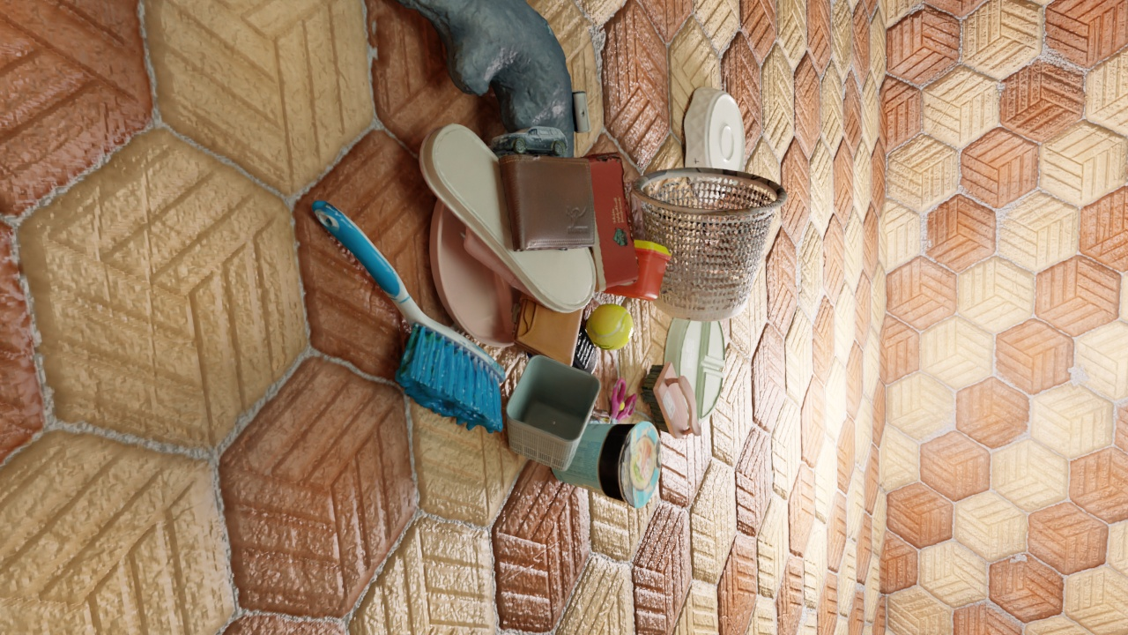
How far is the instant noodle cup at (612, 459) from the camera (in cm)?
106.2
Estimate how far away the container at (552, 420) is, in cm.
95.6
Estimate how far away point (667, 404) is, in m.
1.266
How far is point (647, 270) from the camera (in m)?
1.104
